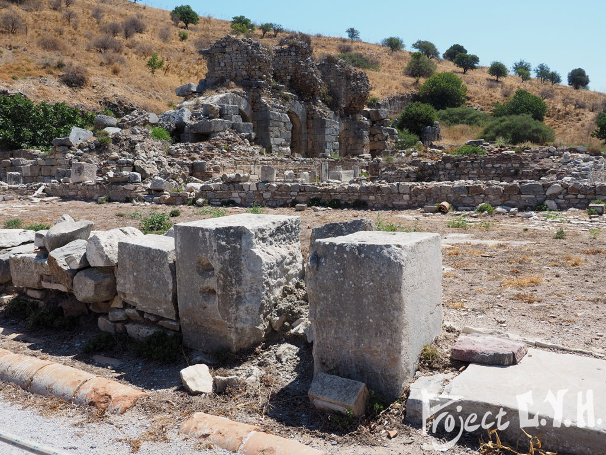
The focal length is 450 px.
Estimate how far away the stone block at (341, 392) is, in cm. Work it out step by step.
Opposite edges: (308, 389), (367, 401)
Actual size ≈ 38.5 cm
Size in the image = √((367 - 308)² + (401 - 389)²) = 60 px
Distance = focal length × actual size / size in the image = 450 × 38.5 / 60 = 288.8 cm
